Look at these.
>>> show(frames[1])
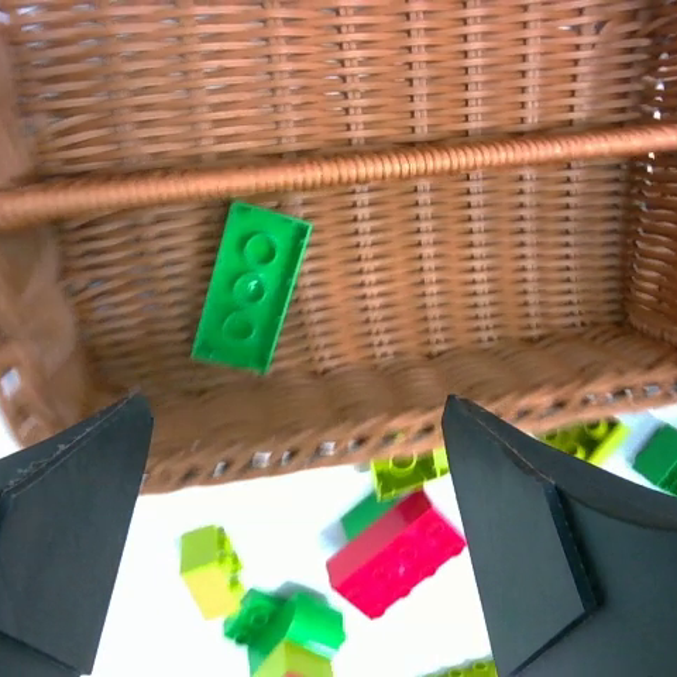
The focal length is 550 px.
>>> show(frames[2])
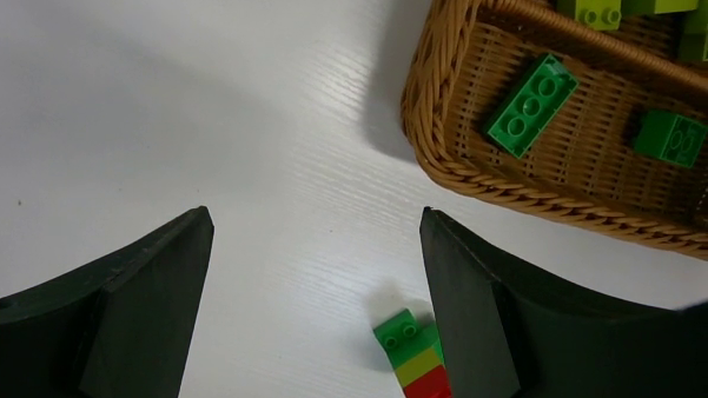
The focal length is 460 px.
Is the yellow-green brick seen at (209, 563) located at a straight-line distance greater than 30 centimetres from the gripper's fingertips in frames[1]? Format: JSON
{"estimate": false}
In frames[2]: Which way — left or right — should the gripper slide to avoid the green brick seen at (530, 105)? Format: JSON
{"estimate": "left"}
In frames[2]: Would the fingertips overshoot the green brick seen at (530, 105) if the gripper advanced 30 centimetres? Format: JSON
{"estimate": true}
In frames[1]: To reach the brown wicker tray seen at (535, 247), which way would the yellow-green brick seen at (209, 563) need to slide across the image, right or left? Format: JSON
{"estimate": "right"}
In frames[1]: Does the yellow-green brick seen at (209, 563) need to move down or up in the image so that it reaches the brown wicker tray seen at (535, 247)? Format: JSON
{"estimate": "up"}
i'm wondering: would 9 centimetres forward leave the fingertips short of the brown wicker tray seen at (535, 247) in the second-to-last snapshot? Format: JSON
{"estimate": true}
